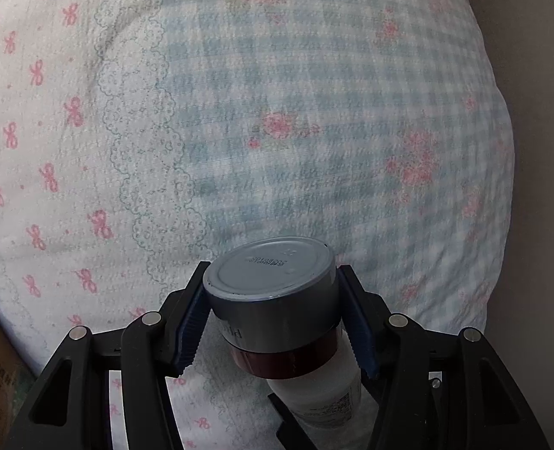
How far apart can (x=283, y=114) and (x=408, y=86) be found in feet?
0.306

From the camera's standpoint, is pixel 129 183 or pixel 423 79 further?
pixel 423 79

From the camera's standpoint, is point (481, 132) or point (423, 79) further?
point (481, 132)

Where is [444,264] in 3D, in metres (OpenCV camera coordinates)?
(0.146, 0.038, 0.195)

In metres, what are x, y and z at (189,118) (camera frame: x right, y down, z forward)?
(-0.043, -0.051, 0.117)

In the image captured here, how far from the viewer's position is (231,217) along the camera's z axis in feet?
0.448

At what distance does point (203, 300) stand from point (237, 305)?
2.3 cm

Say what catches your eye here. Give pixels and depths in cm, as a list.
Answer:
- white bottle (328, 403): 11.1 cm

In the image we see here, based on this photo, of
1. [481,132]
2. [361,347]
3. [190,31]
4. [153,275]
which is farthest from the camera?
[481,132]

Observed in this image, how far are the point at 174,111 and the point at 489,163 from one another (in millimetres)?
265

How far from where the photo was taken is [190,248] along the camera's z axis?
0.135 m

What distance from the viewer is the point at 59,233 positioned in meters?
0.109

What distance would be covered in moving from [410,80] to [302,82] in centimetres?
8.2

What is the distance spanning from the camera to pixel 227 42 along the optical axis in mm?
110

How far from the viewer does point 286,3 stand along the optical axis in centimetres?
11.0

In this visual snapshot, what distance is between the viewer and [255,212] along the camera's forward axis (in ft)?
0.457

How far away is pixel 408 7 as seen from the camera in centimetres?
12.8

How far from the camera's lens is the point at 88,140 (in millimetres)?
103
